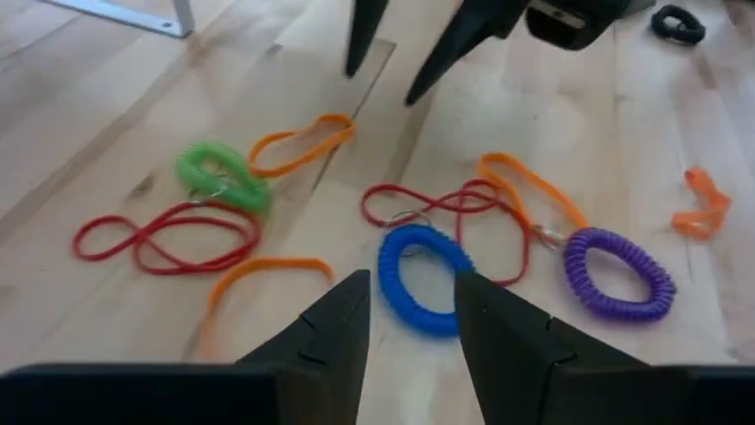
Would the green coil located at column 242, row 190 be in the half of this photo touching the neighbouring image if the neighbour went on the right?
no
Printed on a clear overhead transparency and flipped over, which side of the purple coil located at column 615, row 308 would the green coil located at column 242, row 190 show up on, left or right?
right
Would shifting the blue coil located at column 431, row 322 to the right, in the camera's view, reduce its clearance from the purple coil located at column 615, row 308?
yes
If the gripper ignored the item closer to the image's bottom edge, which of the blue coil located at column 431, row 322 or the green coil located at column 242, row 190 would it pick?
the green coil
